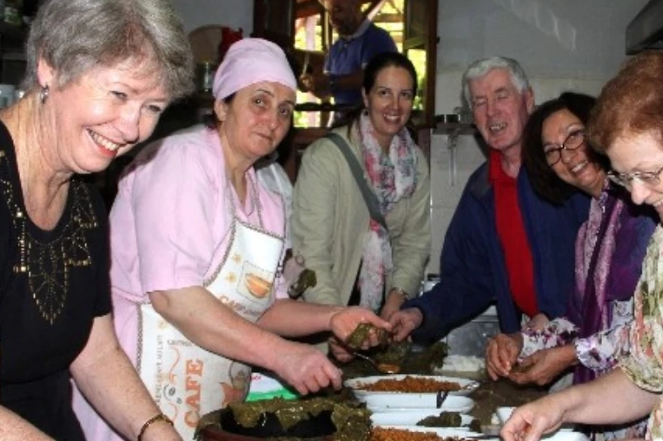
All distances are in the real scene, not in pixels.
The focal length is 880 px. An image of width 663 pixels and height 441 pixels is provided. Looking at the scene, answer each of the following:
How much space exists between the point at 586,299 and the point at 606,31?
314cm

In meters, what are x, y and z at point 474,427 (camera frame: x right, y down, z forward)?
(0.36, 0.51, 2.15)

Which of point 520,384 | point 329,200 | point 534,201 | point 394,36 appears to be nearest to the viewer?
point 520,384

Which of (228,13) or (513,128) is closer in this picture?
(513,128)

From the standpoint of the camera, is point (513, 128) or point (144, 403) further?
point (513, 128)

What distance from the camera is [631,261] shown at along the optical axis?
2.53 m

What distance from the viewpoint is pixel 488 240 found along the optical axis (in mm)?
3608

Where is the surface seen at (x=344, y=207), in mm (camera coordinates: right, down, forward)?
(60, -58, 3985)

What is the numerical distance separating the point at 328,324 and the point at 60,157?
1272 mm

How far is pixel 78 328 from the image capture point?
1.72 meters

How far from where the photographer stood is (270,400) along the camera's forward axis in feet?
6.17

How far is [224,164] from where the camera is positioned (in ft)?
8.22

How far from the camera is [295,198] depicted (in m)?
3.99

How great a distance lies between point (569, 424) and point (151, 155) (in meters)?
1.31

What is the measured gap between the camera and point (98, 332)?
1868 mm

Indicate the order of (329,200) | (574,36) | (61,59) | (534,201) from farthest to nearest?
(574,36), (329,200), (534,201), (61,59)

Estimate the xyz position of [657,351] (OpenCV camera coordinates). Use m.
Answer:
(0.74, 0.30, 1.95)

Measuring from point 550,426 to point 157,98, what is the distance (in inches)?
42.3

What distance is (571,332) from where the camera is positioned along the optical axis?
9.62 ft

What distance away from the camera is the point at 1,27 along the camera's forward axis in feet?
13.9

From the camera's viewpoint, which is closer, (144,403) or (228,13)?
(144,403)

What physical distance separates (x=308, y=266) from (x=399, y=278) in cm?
56

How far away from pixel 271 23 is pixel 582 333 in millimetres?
3292
